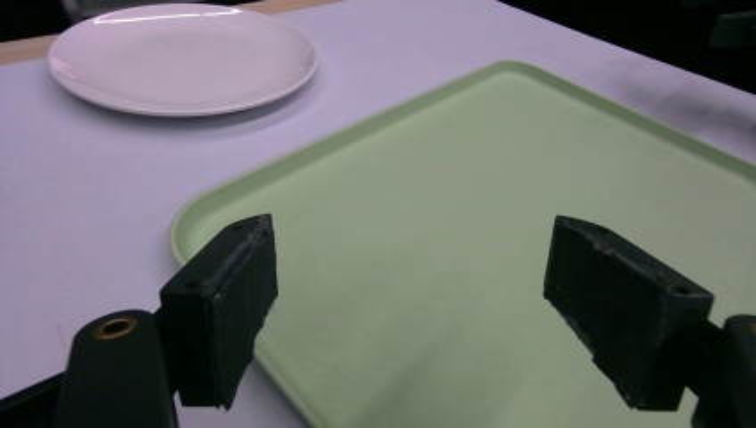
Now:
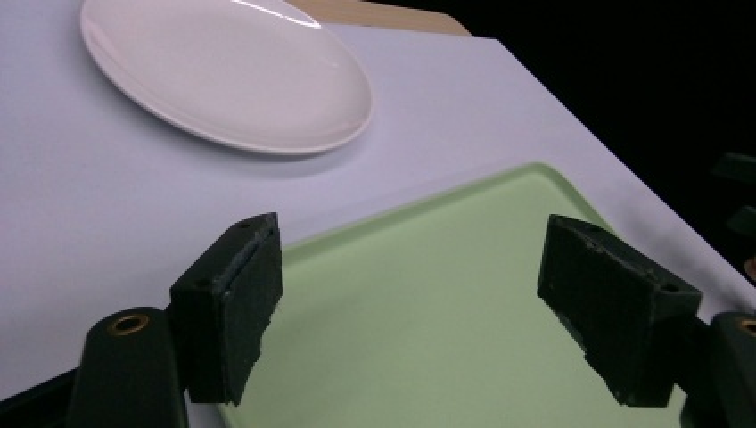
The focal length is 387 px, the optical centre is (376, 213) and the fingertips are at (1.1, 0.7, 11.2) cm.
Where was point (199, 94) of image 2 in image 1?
[160, 90]
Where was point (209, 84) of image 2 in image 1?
[167, 81]
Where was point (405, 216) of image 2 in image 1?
[369, 131]
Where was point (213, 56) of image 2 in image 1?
[165, 61]
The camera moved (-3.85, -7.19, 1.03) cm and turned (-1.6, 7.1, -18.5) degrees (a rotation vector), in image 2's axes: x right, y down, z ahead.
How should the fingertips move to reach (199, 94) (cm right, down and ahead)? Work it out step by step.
In image 1: (160, 90)
Lens distortion: small
With the camera's turn undone = (160, 90) rotated by (1.6, -7.1, 18.5) degrees = (148, -8)
Disparity in y = -8 − 94 = -102 px
Pixels from centre = -8 − 213 = -221 px
Depth = (focal length × move down − pixels from centre × move ahead) / disparity = (387 × (-7.19) − (-221) × 1.03) / (-102) = (-2782.53 − (-227.63)) / (-102) = -2554.9 / (-102) = 25.0 cm
Right of the camera = (x − centre x) × depth / focal length = (199 − 376) × 25.0 / 387 = -11.4 cm
Down from the camera = (y − centre y) × depth / focal length = (94 − 213) × 25.0 / 387 = -7.7 cm
Offset = (right, down, depth) − fingertips = (-11.4, -7.7, 25.0) − (1.1, 0.7, 11.2) = (-12.5, -8.4, 13.8) cm
Would closing now pinch that exact spot? no
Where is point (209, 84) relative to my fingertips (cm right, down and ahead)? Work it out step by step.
In image 1: (167, 81)
Lens distortion: small
With the camera's turn undone = (167, 81) rotated by (1.6, -7.1, 18.5) degrees = (159, -14)
Disparity in y = -14 − 84 = -98 px
Pixels from centre = -14 − 213 = -227 px
Depth = (focal length × move down − pixels from centre × move ahead) / disparity = (387 × (-7.19) − (-227) × 1.03) / (-98) = (-2782.53 − (-233.81)) / (-98) = -2548.72 / (-98) = 26.0 cm
Right of the camera = (x − centre x) × depth / focal length = (209 − 376) × 26.0 / 387 = -11.2 cm
Down from the camera = (y − centre y) × depth / focal length = (84 − 213) × 26.0 / 387 = -8.7 cm
Offset = (right, down, depth) − fingertips = (-11.2, -8.7, 26.0) − (1.1, 0.7, 11.2) = (-12.3, -9.4, 14.8) cm
Would closing now pinch that exact spot? no
